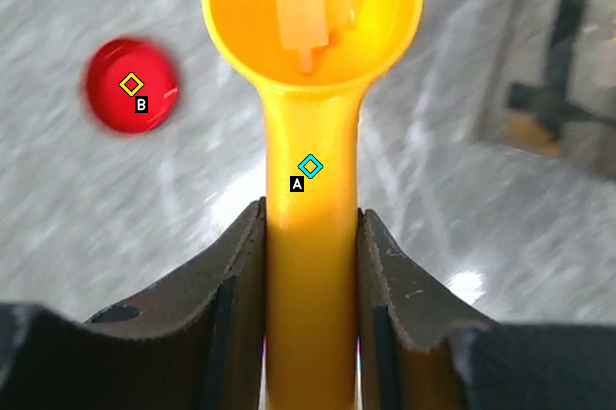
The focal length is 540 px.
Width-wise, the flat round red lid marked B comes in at 0.06m.
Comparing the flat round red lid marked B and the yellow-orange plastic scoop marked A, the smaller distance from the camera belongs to the yellow-orange plastic scoop.
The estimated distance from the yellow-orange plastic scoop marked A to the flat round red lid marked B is 0.27m.
